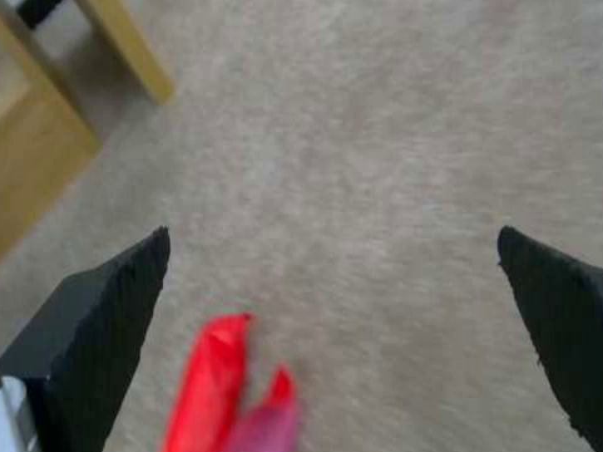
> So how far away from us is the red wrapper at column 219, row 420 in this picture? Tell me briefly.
That's 241 mm.
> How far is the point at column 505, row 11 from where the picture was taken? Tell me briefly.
About 369 mm.
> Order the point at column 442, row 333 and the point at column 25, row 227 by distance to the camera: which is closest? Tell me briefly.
I'd say the point at column 442, row 333.
